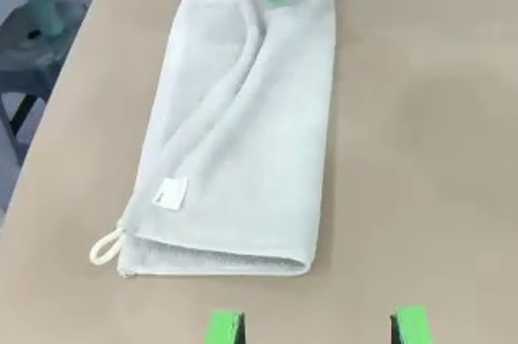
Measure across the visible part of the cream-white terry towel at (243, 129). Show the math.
Physical span ≈ 17.4 cm
Edges: (150, 121), (327, 138)
Span in the image = √((327 − 150)² + (138 − 121)²) = 178 px
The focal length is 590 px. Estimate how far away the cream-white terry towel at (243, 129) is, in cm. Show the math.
Depth = focal length × physical span / span in the image = 590 × 17.4 / 178 = 57.7 cm
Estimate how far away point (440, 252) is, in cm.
47.8
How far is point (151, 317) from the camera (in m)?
0.448
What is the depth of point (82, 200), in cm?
51.4
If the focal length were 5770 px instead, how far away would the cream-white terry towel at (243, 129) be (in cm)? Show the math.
Depth = focal length × physical span / span in the image = 5770 × 17.4 / 178 = 564.0 cm
